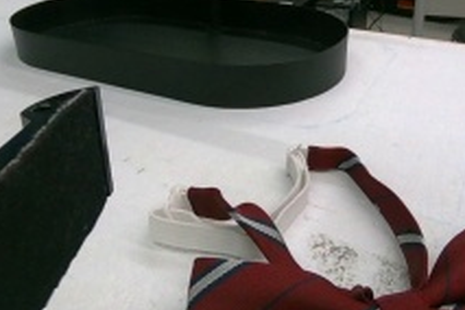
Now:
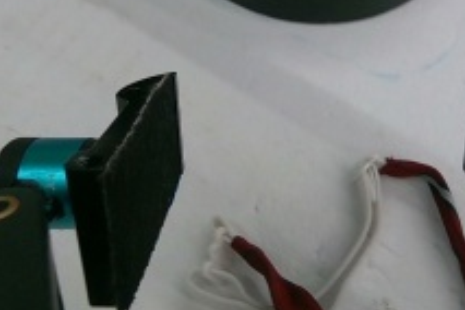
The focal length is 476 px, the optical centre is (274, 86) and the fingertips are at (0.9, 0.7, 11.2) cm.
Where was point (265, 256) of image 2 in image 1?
[215, 192]
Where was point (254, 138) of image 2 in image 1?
[206, 161]
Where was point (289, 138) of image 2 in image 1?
[234, 159]
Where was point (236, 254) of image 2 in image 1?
[191, 199]
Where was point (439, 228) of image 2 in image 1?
[358, 192]
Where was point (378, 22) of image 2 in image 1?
[300, 105]
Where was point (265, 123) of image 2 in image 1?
[215, 154]
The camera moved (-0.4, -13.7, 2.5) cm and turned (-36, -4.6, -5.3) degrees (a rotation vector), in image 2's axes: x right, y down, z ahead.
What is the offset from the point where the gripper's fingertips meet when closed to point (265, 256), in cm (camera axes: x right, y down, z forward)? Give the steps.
Same point in image 1: (215, 192)
Lens distortion: small
Without the rotation = (215, 192) rotated by (36, 4.6, 5.3) degrees = (257, -124)
Shift in y = -124 − 256 = -380 px
Pixels from centre = -124 − 86 = -210 px
Depth = (focal length × move down − pixels from centre × move ahead) ÷ shift = (476 × (-13.7) − (-210) × 2.5) ÷ (-380) = (-6521.2 − (-525)) ÷ (-380) = -5996.2 ÷ (-380) = 15.8 cm
Right of the camera = (x − centre x) × depth ÷ focal length = (265 − 274) × 15.8 ÷ 476 = -0.3 cm
Down from the camera = (y − centre y) × depth ÷ focal length = (256 − 86) × 15.8 ÷ 476 = 5.6 cm
From the fingertips = (right, down, depth) − fingertips = (-0.3, 5.6, 15.8) − (0.9, 0.7, 11.2) = (-1.2, 4.9, 4.6) cm
Is that point where the fingertips would close? no
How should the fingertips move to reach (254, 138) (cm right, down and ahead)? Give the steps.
Same point in image 1: (206, 161)
Lens distortion: small
Without the rotation = (206, 161) rotated by (36, 4.6, 5.3) degrees = (248, -162)
Shift in y = -162 − 138 = -300 px
Pixels from centre = -162 − 86 = -248 px
Depth = (focal length × move down − pixels from centre × move ahead) ÷ shift = (476 × (-13.7) − (-248) × 2.5) ÷ (-300) = (-6521.2 − (-620)) ÷ (-300) = -5901.2 ÷ (-300) = 19.7 cm
Right of the camera = (x − centre x) × depth ÷ focal length = (254 − 274) × 19.7 ÷ 476 = -0.8 cm
Down from the camera = (y − centre y) × depth ÷ focal length = (138 − 86) × 19.7 ÷ 476 = 2.2 cm
From the fingertips = (right, down, depth) − fingertips = (-0.8, 2.2, 19.7) − (0.9, 0.7, 11.2) = (-1.7, 1.5, 8.5) cm
Is that point where the fingertips would close? no
